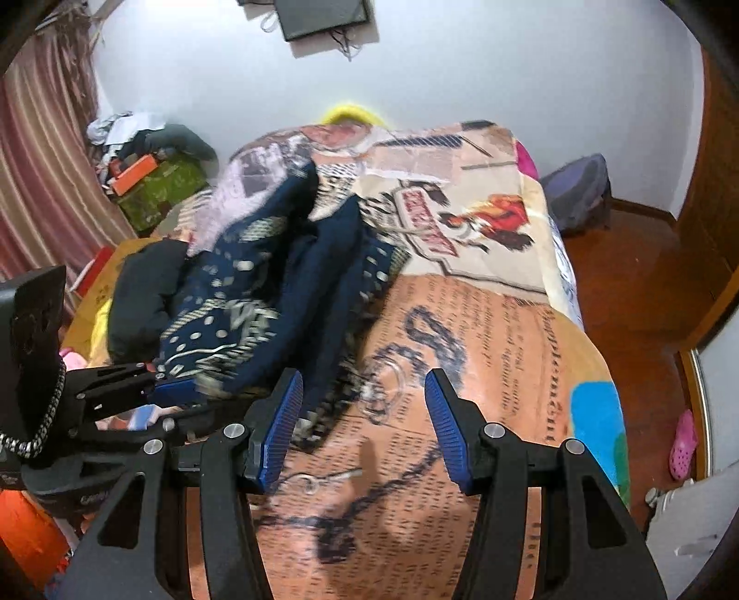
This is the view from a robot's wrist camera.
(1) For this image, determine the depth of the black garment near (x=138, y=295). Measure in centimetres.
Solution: 38.8 cm.
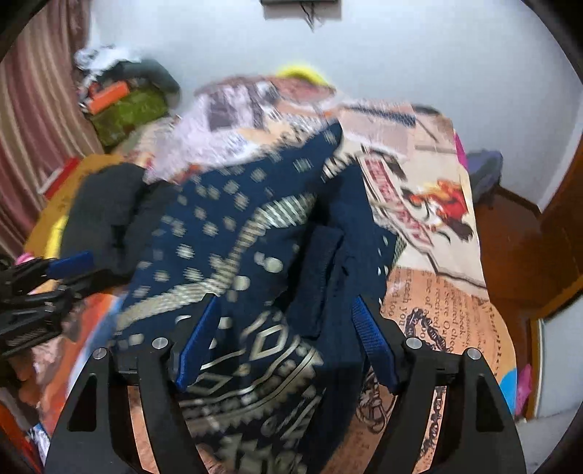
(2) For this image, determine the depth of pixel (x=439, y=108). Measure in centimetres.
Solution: 88.8 cm.
